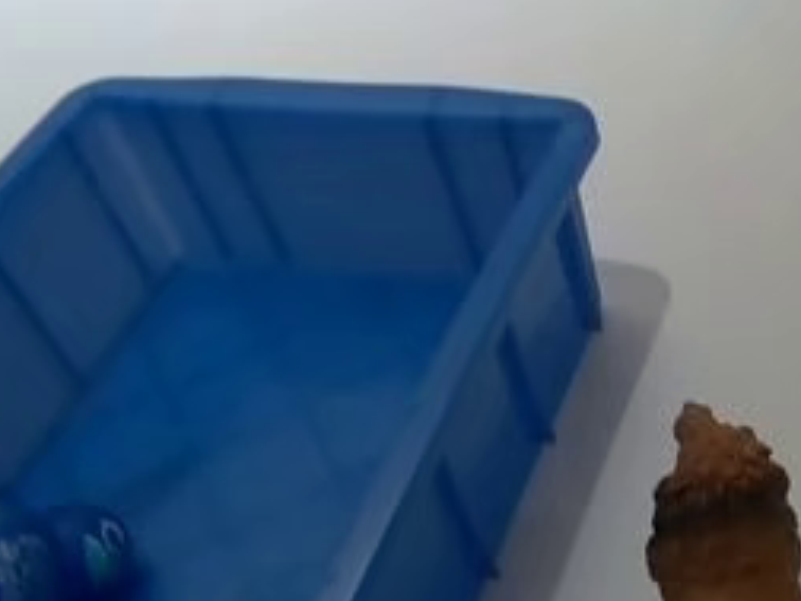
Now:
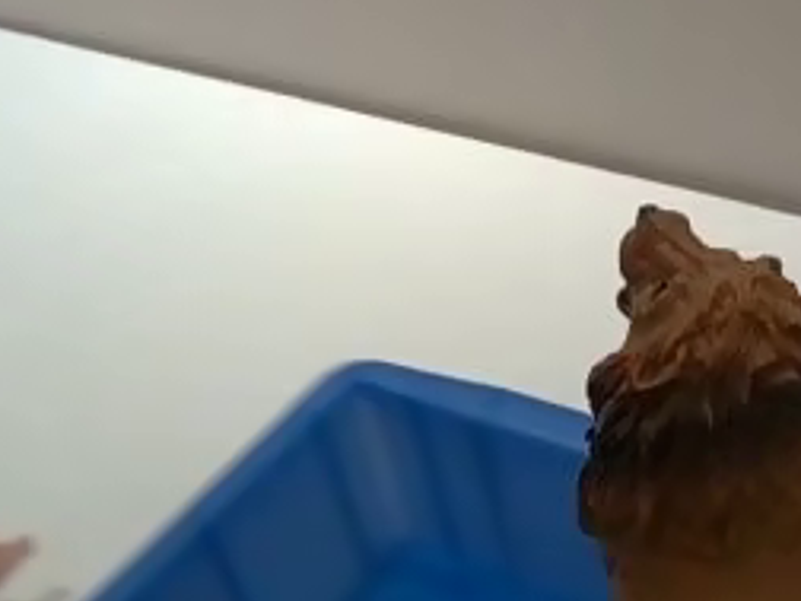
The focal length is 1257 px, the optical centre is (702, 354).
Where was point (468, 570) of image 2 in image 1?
[246, 270]
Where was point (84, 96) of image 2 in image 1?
out of view
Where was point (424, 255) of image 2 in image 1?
[162, 37]
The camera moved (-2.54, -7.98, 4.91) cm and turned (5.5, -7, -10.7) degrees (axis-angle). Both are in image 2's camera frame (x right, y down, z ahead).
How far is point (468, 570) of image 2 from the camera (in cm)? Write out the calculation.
Same point in image 1: (246, 270)
Lens distortion: small
Without the rotation = (246, 270) rotated by (-5.5, 7, 10.7) degrees = (425, 325)
Disparity in y = 325 − 570 = -245 px
Pixels from centre = 325 − 354 = -29 px
Depth = (focal length × move down − pixels from centre × move ahead) ÷ disparity = (1257 × (-7.98) − (-29) × 4.91) ÷ (-245) = (-10030.86 − (-142.39)) ÷ (-245) = -9888.47 ÷ (-245) = 40.4 cm
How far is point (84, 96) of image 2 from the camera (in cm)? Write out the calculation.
Same point in image 1: out of view, so can't triangulate
Depth by eye ≈ 66.8 cm
